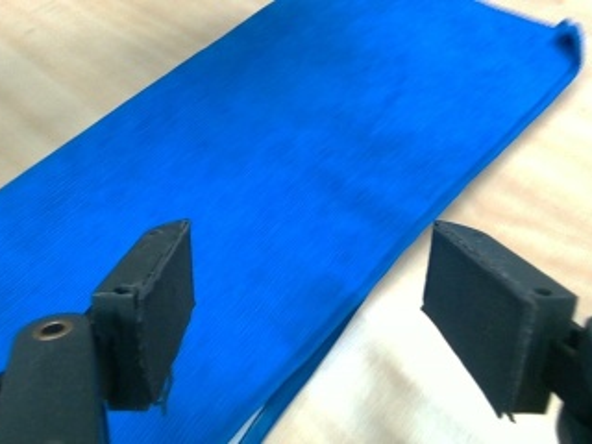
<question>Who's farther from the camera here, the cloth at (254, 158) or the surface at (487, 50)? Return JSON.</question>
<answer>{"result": "surface at (487, 50)"}</answer>
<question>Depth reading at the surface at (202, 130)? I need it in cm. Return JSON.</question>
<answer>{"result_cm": 19.5}</answer>
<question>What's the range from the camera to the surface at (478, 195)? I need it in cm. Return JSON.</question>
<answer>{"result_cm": 17.2}</answer>
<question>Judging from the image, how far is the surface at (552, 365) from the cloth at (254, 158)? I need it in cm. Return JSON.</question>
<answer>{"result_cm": 14.0}</answer>
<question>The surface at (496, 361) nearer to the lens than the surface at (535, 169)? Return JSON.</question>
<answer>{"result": true}</answer>
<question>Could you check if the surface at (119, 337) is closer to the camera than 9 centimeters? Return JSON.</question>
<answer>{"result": true}</answer>
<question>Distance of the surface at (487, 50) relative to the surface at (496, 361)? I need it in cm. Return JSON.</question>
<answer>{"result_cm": 18.8}</answer>
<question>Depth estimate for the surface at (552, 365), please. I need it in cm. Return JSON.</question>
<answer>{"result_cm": 6.9}</answer>
